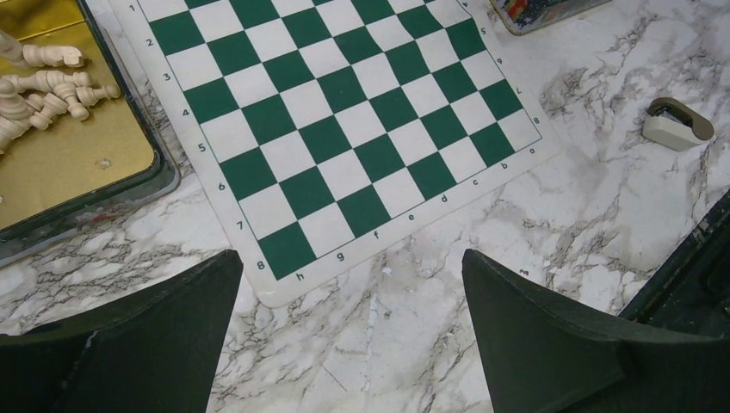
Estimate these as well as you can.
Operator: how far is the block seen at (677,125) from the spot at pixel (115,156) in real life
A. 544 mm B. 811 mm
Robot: A
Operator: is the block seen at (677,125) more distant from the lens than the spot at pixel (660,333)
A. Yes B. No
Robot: A
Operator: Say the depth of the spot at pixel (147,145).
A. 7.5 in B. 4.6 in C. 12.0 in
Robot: C
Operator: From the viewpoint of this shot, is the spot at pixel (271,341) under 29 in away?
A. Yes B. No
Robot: A
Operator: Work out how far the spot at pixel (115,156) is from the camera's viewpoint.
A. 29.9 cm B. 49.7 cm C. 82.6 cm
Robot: A
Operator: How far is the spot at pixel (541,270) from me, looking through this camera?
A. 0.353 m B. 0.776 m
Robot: A
